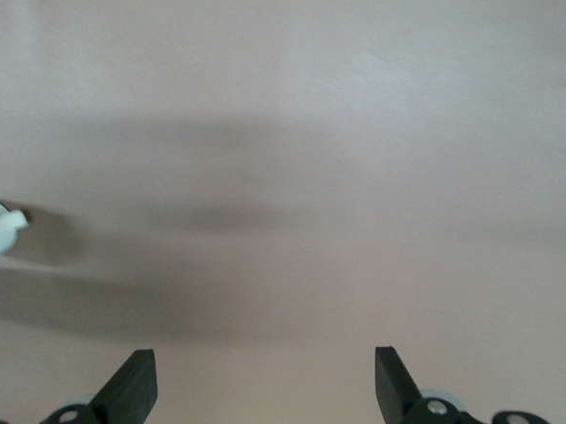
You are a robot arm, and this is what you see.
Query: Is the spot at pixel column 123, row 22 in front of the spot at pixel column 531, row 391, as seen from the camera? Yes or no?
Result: yes
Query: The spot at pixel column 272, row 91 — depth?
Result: 42.2 cm
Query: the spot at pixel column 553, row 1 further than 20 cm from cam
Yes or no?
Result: yes
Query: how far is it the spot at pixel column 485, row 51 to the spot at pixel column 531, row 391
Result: 46.8 cm
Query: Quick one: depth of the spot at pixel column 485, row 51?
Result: 39.6 cm
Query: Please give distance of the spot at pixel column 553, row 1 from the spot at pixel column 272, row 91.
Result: 30.5 cm
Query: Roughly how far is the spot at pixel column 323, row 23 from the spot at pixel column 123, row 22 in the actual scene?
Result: 21.8 cm
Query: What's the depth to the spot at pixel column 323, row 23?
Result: 39.9 cm
